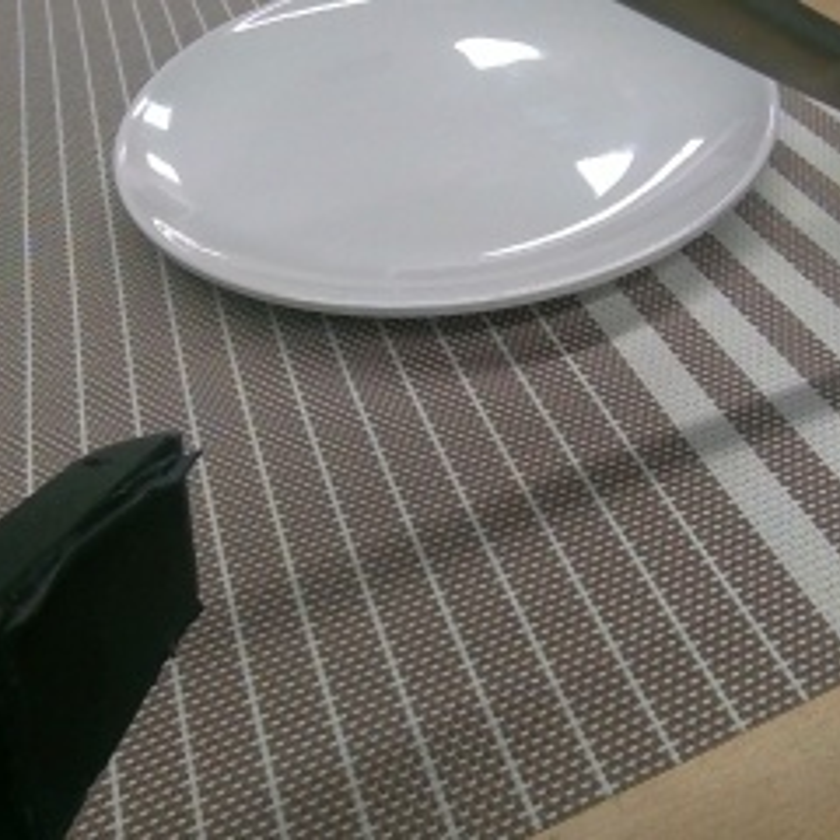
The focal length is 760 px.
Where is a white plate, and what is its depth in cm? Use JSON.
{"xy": [393, 155], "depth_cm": 23.9}
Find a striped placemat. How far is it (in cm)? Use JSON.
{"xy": [533, 498], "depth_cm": 16.0}
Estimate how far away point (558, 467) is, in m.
0.165
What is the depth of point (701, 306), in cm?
19.3
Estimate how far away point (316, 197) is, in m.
0.226
